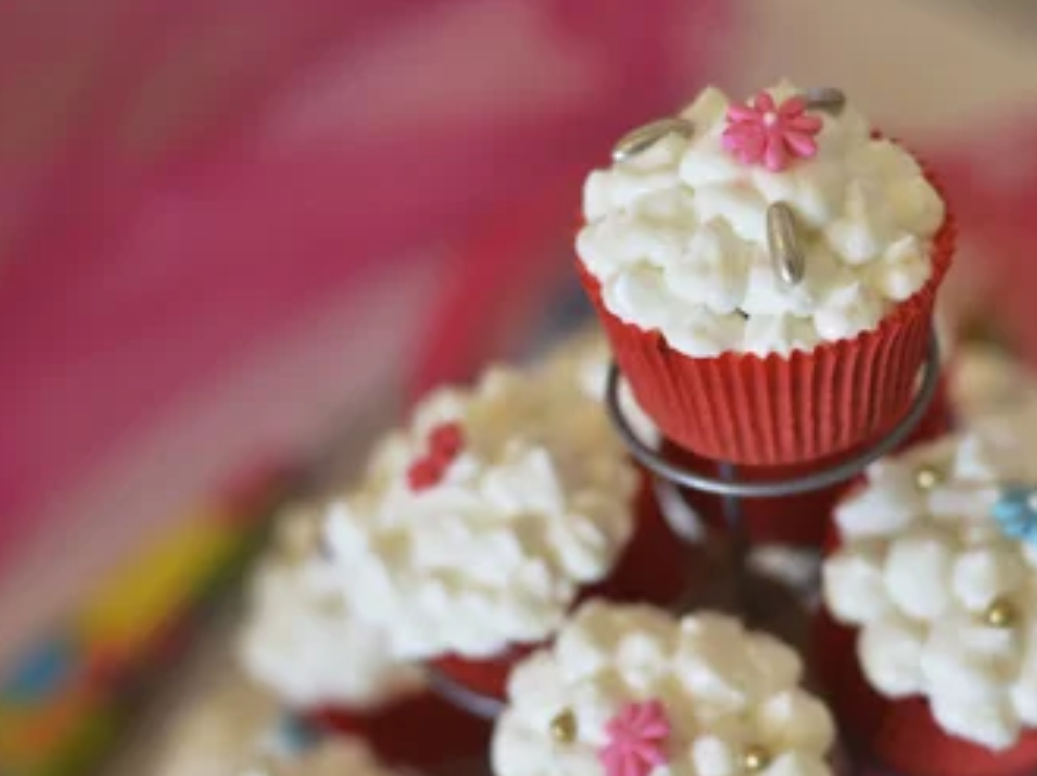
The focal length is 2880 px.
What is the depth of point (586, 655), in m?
0.542
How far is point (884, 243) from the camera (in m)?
0.513
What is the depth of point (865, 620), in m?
0.549
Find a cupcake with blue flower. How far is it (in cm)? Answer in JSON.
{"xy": [985, 611], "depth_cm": 54.0}
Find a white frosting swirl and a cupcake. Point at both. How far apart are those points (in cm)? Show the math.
White frosting swirl: at (721, 237), depth ≈ 51.0 cm
Cupcake: at (765, 274), depth ≈ 50.8 cm
Offset across the image ≈ 1.0 cm
Depth offset = 51.0 - 50.8 = 0.2 cm
Straight-line distance = √(offset across the image² + depth offset²) = √(1.0² + 0.2²) = 1.0 cm
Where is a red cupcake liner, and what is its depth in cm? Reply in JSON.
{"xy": [780, 381], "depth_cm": 51.5}
